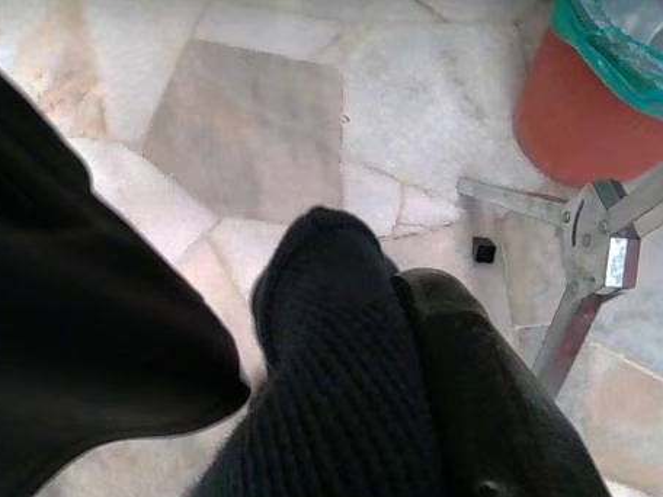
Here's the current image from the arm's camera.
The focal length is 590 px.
The surface at (x=338, y=44) — depth in cm? Leave out the unit.

85.0

Can you tell how far the surface at (x=242, y=128) is from the camera in cm? Leave out the unit.

80.1

The surface at (x=431, y=208) is how far from the camera in cm? Leave out the unit.

76.5

i need the depth for the surface at (x=320, y=236)
[cm] Leave out the unit.

8.9

Which has the larger depth value, the surface at (x=602, y=246) or the surface at (x=407, y=61)?

surface at (x=407, y=61)

From this vantage point, how far off is the surface at (x=508, y=297) in cm? Leave out the unit.

73.3

In three-dimensional space, how far apart are the surface at (x=431, y=208) and the surface at (x=242, y=128) in cm? Leave out the unit.

27.5

